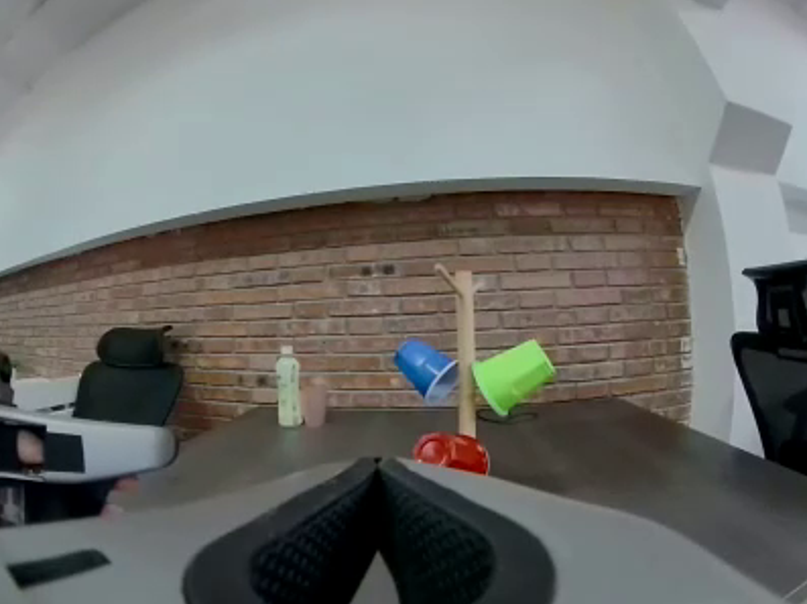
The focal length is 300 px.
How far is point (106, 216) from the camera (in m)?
1.054
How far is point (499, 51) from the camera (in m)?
0.804
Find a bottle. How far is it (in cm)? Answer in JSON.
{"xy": [285, 369], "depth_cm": 80.6}
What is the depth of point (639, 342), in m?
0.819
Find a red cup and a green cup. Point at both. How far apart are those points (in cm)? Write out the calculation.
Red cup: at (440, 448), depth ≈ 30.7 cm
Green cup: at (517, 373), depth ≈ 31.9 cm
Offset in the image plane ≈ 11.8 cm
Depth offset = 31.9 - 30.7 = 1.2 cm
Total distance = √(offset in the image plane² + depth offset²) = √(11.8² + 1.2²) = 11.9 cm
